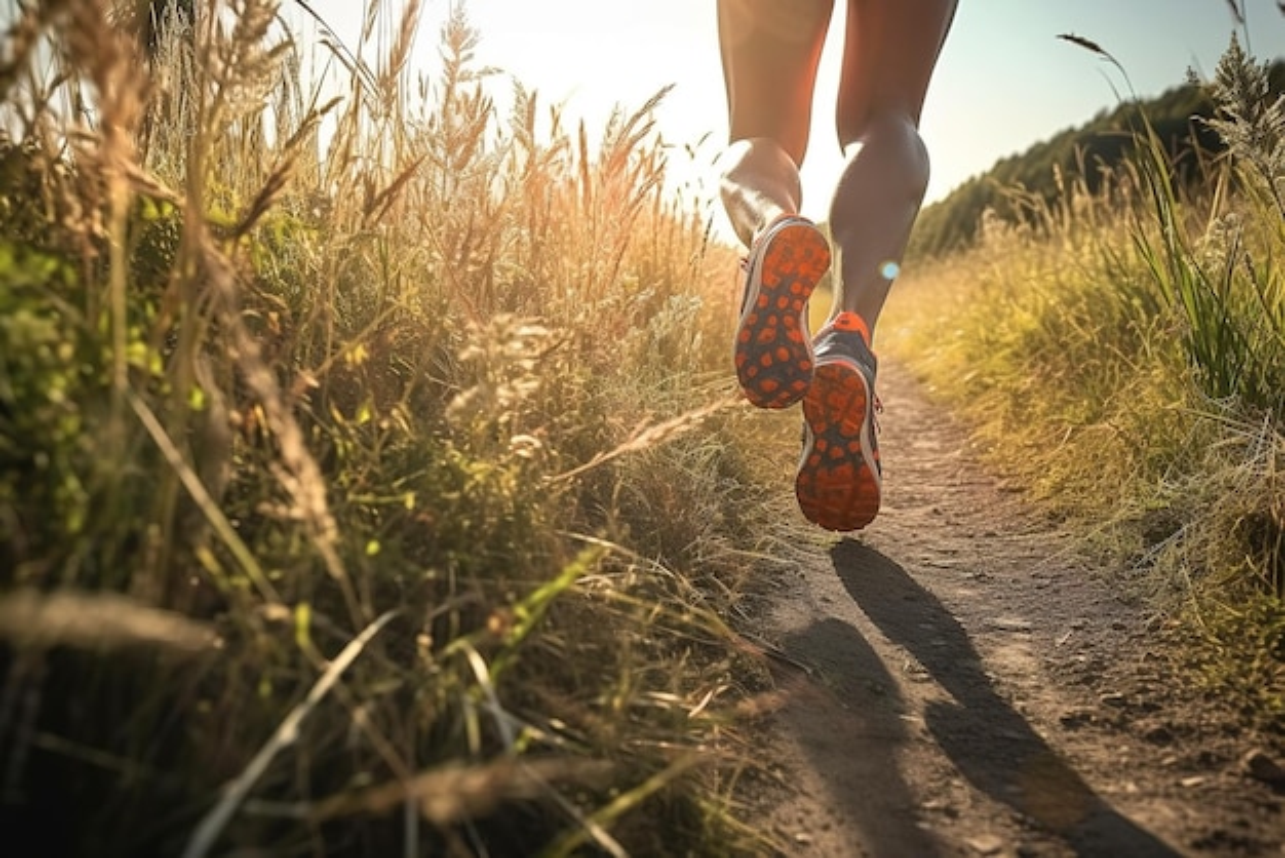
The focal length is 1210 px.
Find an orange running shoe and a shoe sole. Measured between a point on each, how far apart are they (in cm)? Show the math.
Orange running shoe: at (840, 430), depth ≈ 143.6 cm
Shoe sole: at (781, 319), depth ≈ 144.4 cm
Difference across the image ≈ 15.0 cm
Depth difference = 144.4 − 143.6 = 0.8 cm
Straight-line distance = √(difference across the image² + depth difference²) = √(15.0² + 0.8²) = 15.0 cm
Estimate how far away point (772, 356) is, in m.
1.428
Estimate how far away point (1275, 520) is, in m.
1.235
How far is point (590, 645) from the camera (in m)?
1.001
